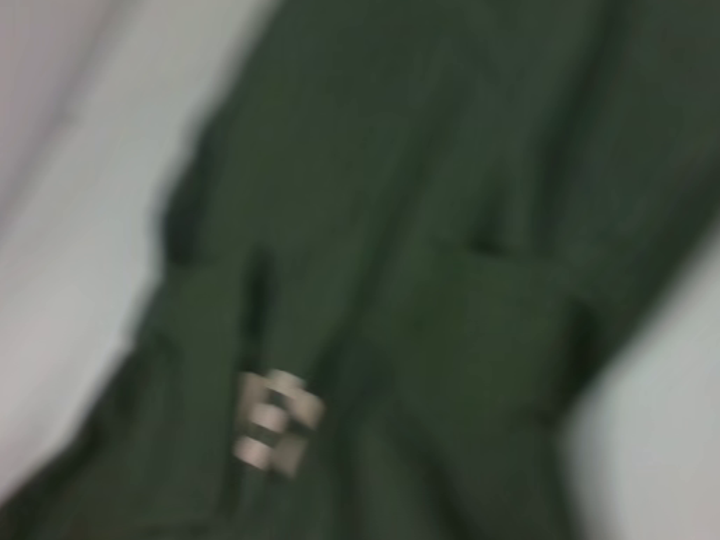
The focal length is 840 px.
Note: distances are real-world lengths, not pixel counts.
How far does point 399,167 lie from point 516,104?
0.267ft

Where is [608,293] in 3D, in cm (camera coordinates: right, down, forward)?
(10.0, 0.9, 33.9)

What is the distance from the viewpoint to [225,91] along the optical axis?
741 millimetres

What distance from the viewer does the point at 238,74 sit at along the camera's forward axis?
28.41 inches

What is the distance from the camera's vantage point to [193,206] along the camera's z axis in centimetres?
64.8

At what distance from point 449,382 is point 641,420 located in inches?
3.59

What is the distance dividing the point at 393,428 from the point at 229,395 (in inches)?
5.57

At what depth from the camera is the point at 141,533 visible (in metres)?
0.485

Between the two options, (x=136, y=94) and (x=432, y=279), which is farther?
(x=136, y=94)

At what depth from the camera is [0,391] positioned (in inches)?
29.70

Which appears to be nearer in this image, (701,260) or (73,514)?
(701,260)

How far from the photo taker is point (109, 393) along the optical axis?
564 mm

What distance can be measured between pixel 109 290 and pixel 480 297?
0.407 m

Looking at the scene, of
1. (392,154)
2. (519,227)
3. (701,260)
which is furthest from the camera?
(392,154)

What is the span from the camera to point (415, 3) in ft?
1.921

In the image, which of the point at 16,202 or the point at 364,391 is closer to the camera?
the point at 364,391

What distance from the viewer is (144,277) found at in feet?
2.193

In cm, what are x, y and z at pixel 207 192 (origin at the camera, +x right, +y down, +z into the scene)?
(-11.6, -5.9, 65.0)

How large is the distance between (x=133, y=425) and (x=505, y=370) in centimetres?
28.3

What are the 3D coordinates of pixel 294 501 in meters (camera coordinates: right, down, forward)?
(-0.031, 0.109, 0.396)

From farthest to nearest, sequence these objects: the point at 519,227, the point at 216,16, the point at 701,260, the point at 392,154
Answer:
the point at 216,16
the point at 392,154
the point at 519,227
the point at 701,260

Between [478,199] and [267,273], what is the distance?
16.4 centimetres

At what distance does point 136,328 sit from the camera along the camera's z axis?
598 mm
